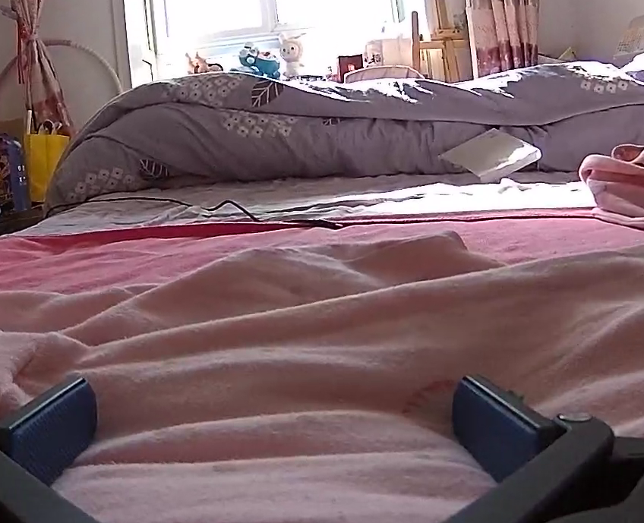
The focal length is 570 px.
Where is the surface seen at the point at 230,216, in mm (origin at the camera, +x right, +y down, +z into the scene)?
(-114, -56, 704)

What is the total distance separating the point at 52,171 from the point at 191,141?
149.4cm

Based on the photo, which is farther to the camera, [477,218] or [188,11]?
[188,11]

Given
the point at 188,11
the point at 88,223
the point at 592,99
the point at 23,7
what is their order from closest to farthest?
the point at 88,223, the point at 592,99, the point at 23,7, the point at 188,11

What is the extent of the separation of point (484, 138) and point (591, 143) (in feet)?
0.771

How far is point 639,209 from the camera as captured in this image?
1.522ft

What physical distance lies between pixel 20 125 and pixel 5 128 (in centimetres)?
9.6

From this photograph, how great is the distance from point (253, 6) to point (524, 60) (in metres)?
1.649

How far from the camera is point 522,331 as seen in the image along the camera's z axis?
0.173 m

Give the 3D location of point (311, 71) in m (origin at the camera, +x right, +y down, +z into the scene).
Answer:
(-0.048, -1.078, 3.108)

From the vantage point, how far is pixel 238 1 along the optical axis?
3083mm

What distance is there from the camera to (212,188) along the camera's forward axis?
1031mm

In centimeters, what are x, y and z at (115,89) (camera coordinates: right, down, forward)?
(-95.6, -81.0, 244.8)

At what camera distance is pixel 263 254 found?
21.7 cm

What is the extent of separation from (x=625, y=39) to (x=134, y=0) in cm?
233.4

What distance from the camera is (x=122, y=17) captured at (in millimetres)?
2385

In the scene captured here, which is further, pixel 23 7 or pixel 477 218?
pixel 23 7

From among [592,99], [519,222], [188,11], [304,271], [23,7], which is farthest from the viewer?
[188,11]

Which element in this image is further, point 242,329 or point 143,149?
point 143,149

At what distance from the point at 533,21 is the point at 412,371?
2.554 metres

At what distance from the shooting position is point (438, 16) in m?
2.439

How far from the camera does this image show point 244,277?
0.209m

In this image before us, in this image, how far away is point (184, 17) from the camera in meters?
3.079
